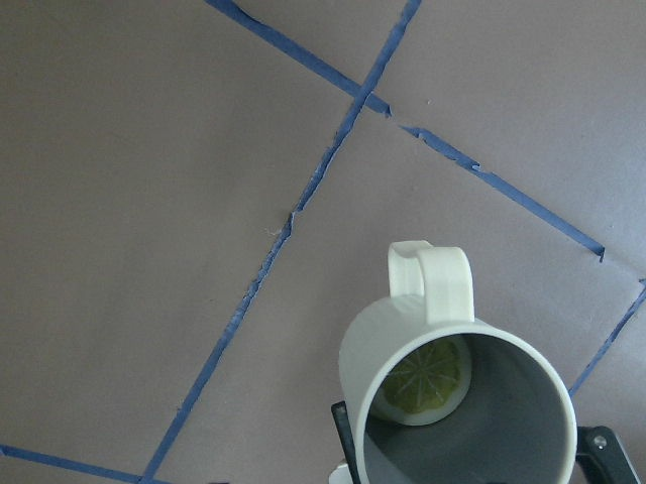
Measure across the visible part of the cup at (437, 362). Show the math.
Real size: about 8.7 cm
Opposite edges: (339, 362), (548, 362)
Apparent size = 548 - 339 = 209 px
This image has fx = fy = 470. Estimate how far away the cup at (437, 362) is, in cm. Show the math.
Depth = focal length * real size / apparent size = 470 * 8.7 / 209 = 19.6 cm
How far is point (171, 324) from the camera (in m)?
0.392
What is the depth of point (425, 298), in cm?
18.4
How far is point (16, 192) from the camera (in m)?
0.329
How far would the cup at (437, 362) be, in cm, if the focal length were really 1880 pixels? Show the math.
Depth = focal length * real size / apparent size = 1880 * 8.7 / 209 = 78.3 cm
